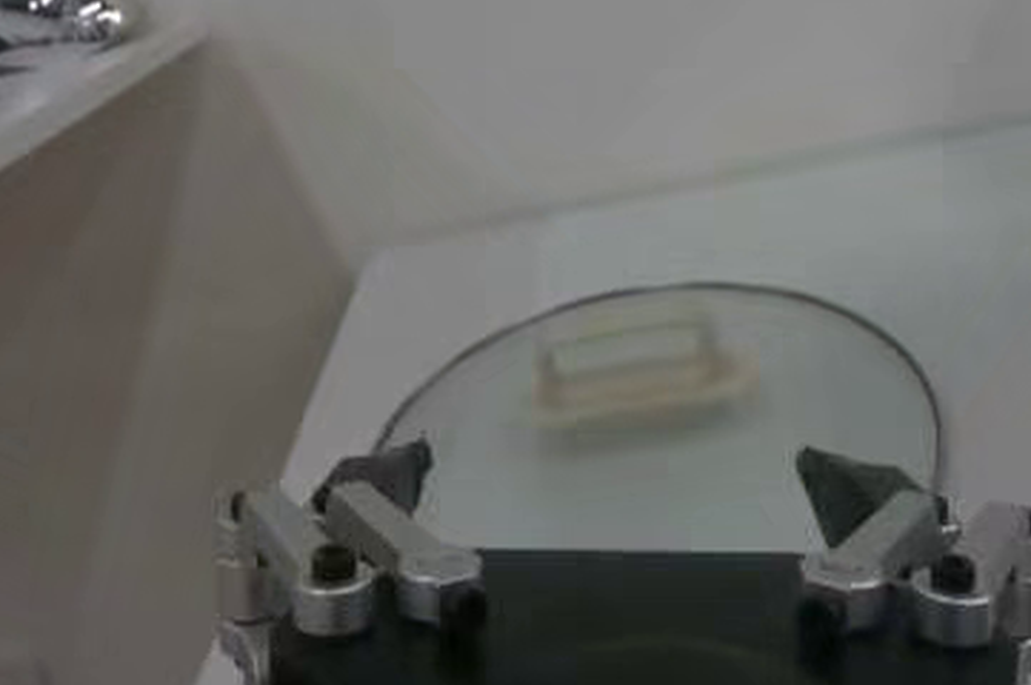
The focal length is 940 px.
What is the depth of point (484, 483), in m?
0.459
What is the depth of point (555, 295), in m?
0.617
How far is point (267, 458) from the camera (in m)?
0.824
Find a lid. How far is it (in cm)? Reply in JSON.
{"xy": [618, 423], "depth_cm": 47.8}
